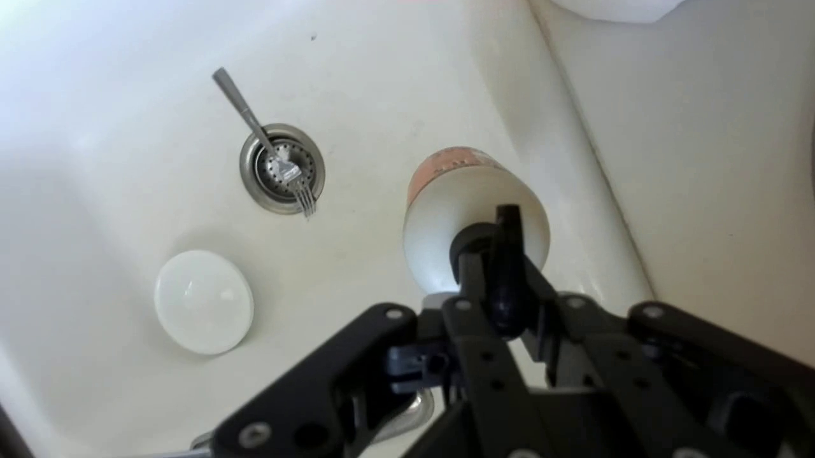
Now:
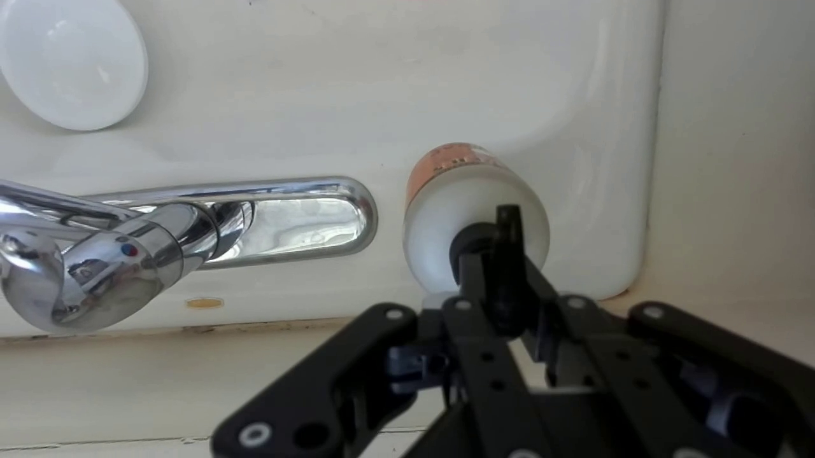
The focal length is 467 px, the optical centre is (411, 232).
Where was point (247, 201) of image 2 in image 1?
hidden
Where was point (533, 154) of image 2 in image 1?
hidden
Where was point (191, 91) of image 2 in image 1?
[286, 297]
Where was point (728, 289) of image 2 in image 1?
hidden
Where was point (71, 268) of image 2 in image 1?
out of view
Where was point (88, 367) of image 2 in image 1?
out of view
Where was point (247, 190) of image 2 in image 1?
hidden
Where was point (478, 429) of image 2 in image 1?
on the gripper
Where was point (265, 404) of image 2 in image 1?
on the gripper
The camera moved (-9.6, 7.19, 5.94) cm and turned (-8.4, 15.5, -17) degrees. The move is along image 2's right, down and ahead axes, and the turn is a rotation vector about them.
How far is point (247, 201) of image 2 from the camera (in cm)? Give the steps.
In image 1: hidden, so can't triangulate
Depth by eye ≈ 31.0 cm
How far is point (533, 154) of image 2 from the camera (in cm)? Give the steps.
In image 1: hidden, so can't triangulate
Depth by eye ≈ 31.4 cm
